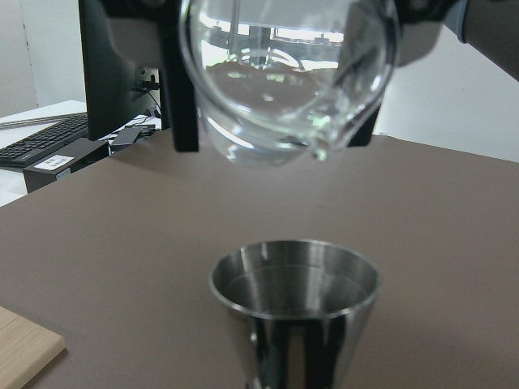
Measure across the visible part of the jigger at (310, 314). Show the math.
Real size ~ 4.3 cm
Edges: (226, 314), (368, 314)
Size in the image = 368 - 226 = 142 px
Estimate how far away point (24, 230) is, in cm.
58.5
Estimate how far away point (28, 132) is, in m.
1.218
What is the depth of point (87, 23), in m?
0.747
